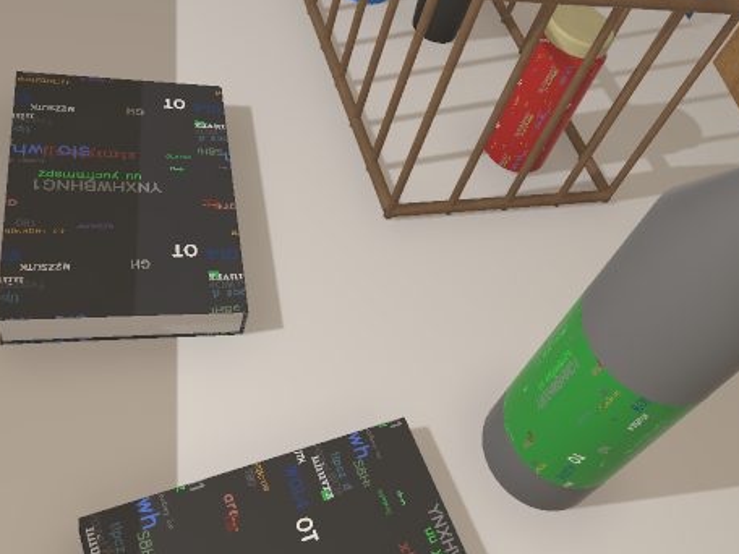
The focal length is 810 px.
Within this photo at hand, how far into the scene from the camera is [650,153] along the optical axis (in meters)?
0.790

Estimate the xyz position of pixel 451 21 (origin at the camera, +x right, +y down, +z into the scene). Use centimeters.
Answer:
(8.1, -25.1, 78.1)

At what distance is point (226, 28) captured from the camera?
735 mm

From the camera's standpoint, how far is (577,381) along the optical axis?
0.438 meters

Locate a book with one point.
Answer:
[290, 549]

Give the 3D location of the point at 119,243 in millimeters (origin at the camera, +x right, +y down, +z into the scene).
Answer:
(-162, -22, 541)

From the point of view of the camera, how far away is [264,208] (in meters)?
0.625

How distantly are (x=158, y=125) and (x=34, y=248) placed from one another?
0.137m

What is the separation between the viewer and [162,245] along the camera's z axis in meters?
0.548

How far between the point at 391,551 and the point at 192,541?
0.111m

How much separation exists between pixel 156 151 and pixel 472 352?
27.2cm

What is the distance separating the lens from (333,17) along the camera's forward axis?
721 millimetres

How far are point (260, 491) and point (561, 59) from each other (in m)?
0.388

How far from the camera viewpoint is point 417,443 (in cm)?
54.1

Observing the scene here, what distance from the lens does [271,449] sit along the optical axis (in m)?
0.515
